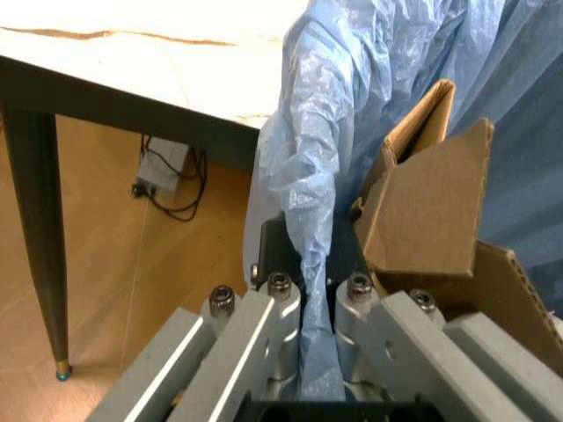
Determine whether pixel x=279, y=290 or pixel x=29, y=231 is closer to the camera. Answer: Looks like pixel x=279, y=290.
Distance of pixel x=244, y=126 from the lens? Answer: Pixel x=244, y=126 sits about 9.3 in away.
which is deeper pixel x=47, y=46 or pixel x=201, y=230 Answer: The more distant is pixel x=201, y=230.
Check whether the distance from the camera to pixel x=197, y=181 exceeds 60 in. Reply YES or NO. Answer: NO
What's the z-distance of pixel x=434, y=338 from the camera? Answer: I'd estimate 2.9 in.
Report the point-to-point distance between pixel x=197, y=181 and pixel x=29, y=231. Answer: I get 28.1 in.
